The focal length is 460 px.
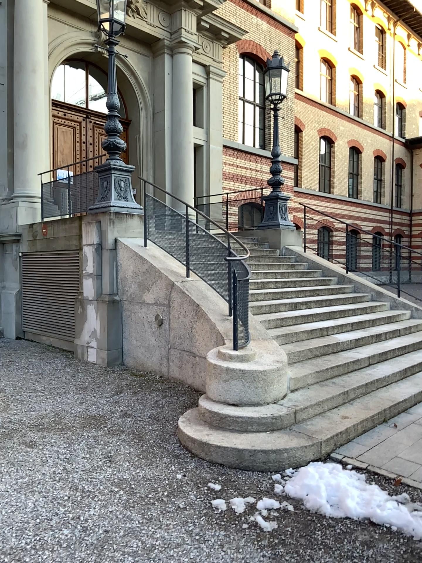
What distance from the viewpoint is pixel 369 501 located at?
314cm

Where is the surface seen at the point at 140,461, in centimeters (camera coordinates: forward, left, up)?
(365, 55, -146)

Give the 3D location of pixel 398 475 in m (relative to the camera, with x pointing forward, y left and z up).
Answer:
(3.51, -1.42, -1.51)

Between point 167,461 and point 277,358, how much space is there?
1448mm

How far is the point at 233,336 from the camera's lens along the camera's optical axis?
4.66 metres

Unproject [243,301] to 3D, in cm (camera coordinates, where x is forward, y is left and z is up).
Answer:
(475, -35, -27)

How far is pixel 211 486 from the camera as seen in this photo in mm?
3322

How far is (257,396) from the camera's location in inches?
167

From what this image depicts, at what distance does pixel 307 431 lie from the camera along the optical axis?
400 centimetres

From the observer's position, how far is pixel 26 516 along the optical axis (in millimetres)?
2883

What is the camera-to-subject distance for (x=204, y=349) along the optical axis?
4797mm

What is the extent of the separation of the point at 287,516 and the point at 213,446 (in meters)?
0.89

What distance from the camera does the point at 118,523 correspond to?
2830mm

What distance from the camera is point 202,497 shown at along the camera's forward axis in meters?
3.17
